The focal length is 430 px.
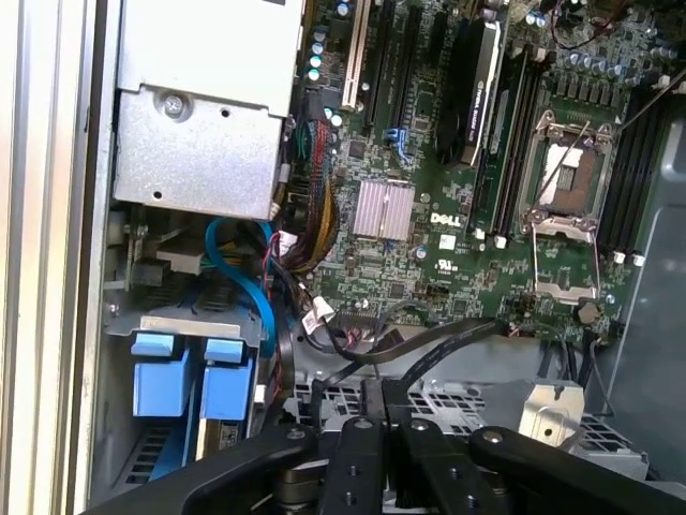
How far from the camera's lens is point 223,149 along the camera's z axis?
0.561 feet

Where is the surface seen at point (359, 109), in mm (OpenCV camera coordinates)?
(12, -114, 316)

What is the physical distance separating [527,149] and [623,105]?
0.096 meters

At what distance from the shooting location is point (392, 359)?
1.097 feet

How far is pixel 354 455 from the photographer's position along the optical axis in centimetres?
10.0

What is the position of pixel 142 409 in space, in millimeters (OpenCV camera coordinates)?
(-92, 67, 192)

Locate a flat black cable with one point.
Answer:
[451,341]

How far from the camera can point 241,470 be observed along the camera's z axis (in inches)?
3.89

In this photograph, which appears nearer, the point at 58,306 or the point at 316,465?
the point at 316,465

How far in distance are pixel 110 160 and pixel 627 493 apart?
7.56 inches

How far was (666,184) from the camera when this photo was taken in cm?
36.4

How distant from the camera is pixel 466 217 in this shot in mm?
346

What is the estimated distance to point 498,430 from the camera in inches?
4.56

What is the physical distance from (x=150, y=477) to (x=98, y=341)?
0.119 metres

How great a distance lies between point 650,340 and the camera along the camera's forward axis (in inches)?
14.52

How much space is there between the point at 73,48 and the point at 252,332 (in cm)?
25.3

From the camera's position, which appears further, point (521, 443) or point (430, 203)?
point (430, 203)

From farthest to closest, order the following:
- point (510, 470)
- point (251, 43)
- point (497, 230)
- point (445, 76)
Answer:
point (497, 230)
point (445, 76)
point (251, 43)
point (510, 470)
